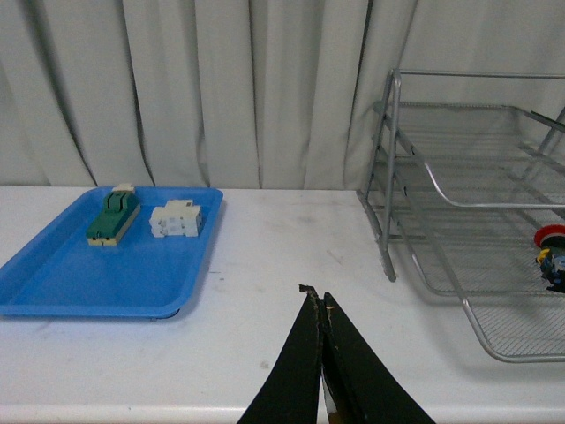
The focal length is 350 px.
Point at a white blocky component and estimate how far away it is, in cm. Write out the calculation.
Location: (179, 218)
Endpoints: (150, 219), (201, 217)
Size in pixels = sqrt((201 - 150)^2 + (219 - 217)^2) = 51 px
Real size: about 8.3 cm
Distance from the camera = focal length * real size / size in pixels = 350 * 8.3 / 51 = 57.0 cm
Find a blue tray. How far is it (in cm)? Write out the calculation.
Location: (59, 276)
Endpoints: (21, 250), (204, 253)
Size in pixels = sqrt((204 - 21)^2 + (253 - 250)^2) = 183 px
Real size: about 26.6 cm
Distance from the camera = focal length * real size / size in pixels = 350 * 26.6 / 183 = 50.9 cm
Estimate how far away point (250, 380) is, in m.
0.369
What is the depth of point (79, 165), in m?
0.719
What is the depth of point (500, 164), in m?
0.634
